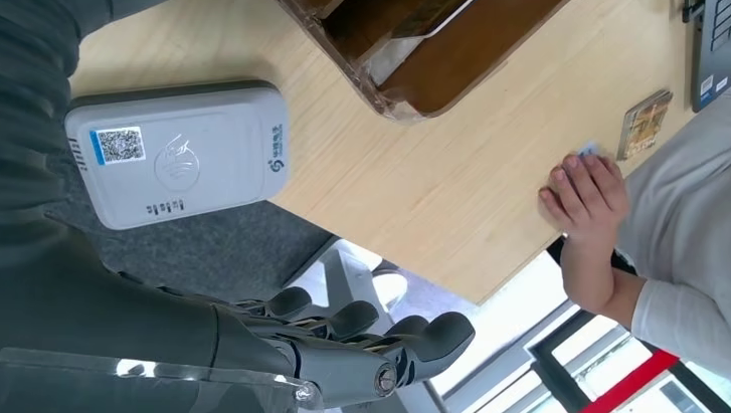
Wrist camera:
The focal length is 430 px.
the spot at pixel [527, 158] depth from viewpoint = 19.1 in
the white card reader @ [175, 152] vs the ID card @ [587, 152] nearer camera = the white card reader
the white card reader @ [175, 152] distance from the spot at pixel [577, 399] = 142.5 in
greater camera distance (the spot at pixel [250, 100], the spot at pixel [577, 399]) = the spot at pixel [577, 399]
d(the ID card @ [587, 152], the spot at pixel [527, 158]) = 4.1 in
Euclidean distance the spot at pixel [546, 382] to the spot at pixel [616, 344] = 27.1 in
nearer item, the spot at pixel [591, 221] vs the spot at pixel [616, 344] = the spot at pixel [591, 221]
